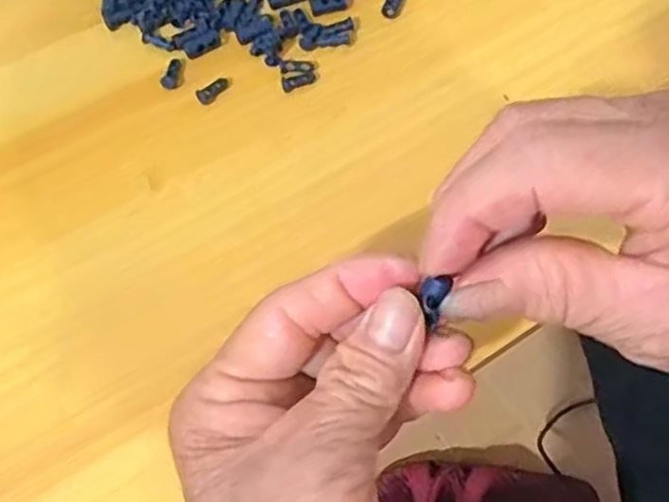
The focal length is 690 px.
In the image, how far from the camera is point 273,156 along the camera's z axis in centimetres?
30.7

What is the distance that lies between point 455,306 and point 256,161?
0.486 feet

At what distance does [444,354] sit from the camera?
0.20 m

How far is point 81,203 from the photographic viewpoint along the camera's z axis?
0.29 m

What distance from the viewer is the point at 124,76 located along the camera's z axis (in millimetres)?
329

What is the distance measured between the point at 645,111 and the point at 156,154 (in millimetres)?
207

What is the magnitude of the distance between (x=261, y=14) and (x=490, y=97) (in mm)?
121

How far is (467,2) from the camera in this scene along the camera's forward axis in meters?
0.35

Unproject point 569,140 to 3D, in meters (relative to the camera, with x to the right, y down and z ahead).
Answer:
(0.055, -0.026, 0.162)

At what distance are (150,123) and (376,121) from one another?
0.343 ft

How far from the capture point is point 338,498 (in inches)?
6.79

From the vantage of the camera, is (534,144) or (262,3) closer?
(534,144)

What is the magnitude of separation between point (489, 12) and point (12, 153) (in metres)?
0.24

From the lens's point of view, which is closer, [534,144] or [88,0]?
[534,144]

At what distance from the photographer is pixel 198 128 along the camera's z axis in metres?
0.31

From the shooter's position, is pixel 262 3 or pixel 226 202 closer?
pixel 226 202

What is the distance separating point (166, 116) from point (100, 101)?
0.03 m

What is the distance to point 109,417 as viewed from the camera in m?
0.27

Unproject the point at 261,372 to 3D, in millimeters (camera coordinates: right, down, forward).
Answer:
(-21, 35, 197)

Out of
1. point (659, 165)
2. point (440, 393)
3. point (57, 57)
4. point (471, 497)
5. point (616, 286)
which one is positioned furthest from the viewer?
point (471, 497)

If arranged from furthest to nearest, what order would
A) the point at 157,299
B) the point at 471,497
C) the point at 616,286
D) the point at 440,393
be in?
the point at 471,497
the point at 157,299
the point at 440,393
the point at 616,286

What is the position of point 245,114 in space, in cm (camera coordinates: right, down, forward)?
(-4.1, -6.4, 31.9)

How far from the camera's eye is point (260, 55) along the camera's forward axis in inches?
13.16
